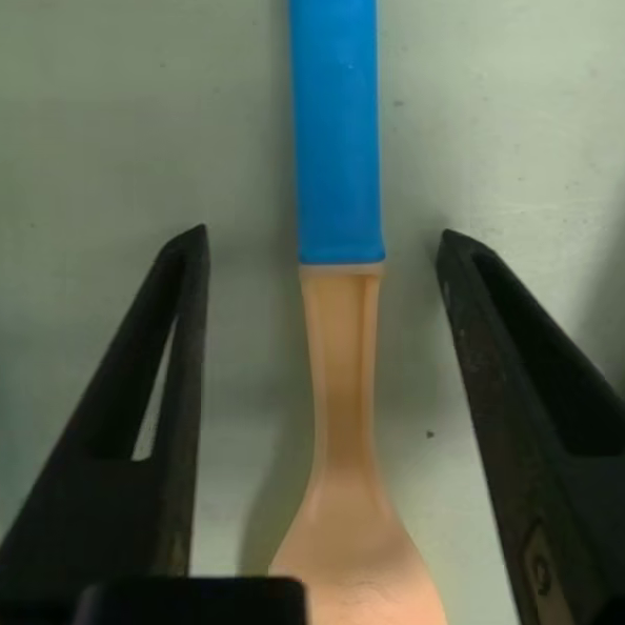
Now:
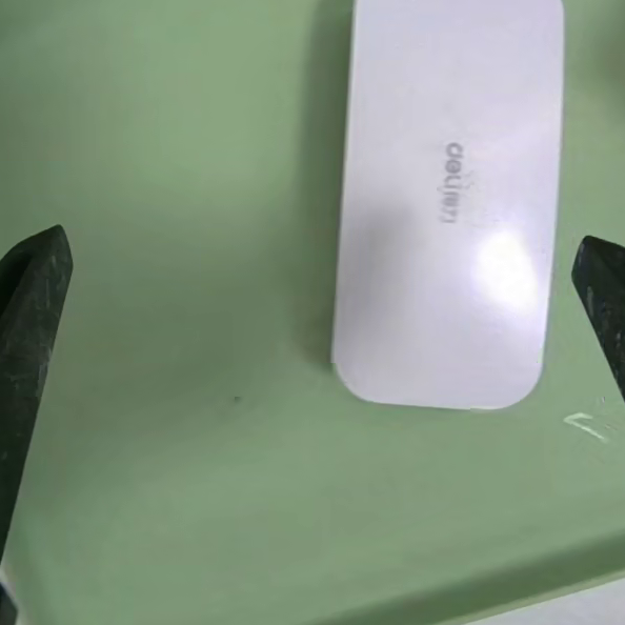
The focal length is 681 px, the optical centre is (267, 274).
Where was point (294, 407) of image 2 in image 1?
hidden
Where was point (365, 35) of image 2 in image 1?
out of view
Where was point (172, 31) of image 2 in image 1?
out of view
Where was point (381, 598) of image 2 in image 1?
out of view
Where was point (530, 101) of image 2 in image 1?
out of view
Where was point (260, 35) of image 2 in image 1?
out of view
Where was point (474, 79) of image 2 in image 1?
out of view
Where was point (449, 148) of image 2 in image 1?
out of view
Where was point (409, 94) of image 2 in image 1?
out of view
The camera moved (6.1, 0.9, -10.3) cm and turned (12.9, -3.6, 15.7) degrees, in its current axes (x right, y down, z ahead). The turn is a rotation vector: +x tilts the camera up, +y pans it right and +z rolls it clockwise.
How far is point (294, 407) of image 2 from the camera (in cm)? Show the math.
Same point in image 1: hidden, so can't triangulate
Depth by eye ≈ 22.6 cm
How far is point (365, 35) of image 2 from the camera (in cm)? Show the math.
Same point in image 1: out of view, so can't triangulate
Depth by eye ≈ 19.8 cm
